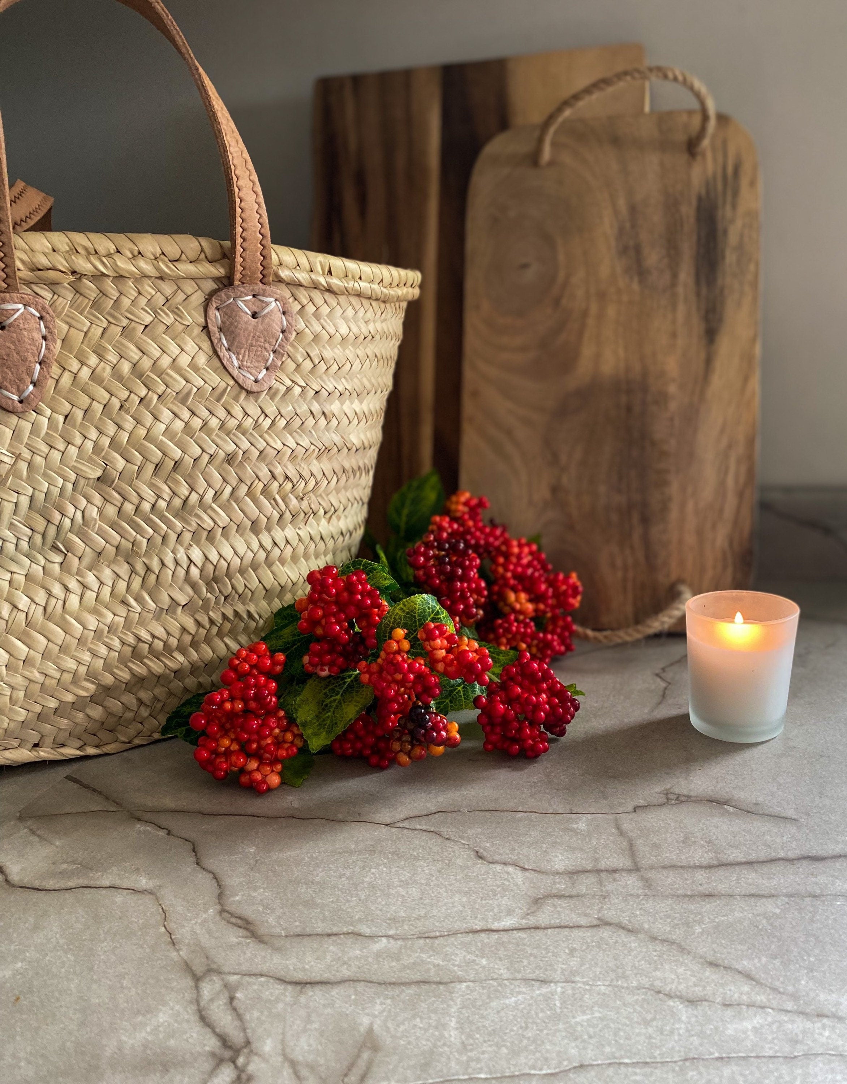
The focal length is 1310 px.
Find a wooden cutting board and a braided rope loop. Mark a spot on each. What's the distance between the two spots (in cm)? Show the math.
Wooden cutting board: pixel (617, 350), depth ≈ 95.7 cm
Braided rope loop: pixel (616, 82), depth ≈ 91.5 cm
Offset in the image plane ≈ 18.1 cm
Depth offset = 95.7 - 91.5 = 4.2 cm
Distance = sqrt(offset in the image plane^2 + depth offset^2) = sqrt(18.1^2 + 4.2^2) = 18.6 cm
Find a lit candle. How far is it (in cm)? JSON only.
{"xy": [740, 662], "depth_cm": 75.7}
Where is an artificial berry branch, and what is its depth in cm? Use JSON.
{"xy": [399, 654], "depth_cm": 72.0}
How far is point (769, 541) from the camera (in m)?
1.068
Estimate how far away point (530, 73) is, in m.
0.997
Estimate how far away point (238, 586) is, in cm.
79.5
